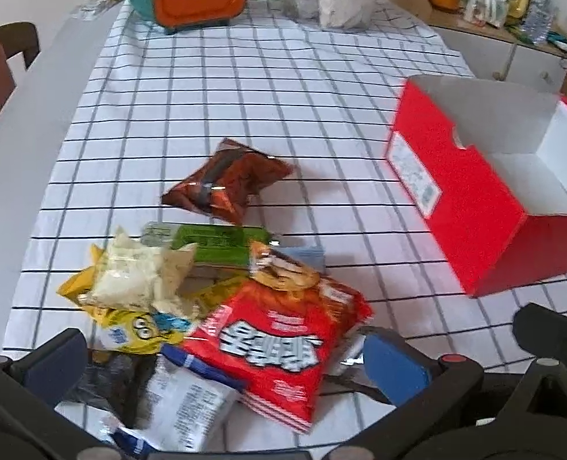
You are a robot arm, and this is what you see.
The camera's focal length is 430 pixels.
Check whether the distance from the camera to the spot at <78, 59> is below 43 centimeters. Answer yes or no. No.
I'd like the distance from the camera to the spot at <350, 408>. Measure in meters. 0.29 meters.
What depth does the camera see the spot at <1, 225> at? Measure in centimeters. 35 centimeters.
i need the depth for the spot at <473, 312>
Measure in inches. 14 inches.
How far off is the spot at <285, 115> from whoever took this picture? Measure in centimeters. 53 centimeters.
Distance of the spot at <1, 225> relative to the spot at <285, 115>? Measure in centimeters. 36 centimeters.
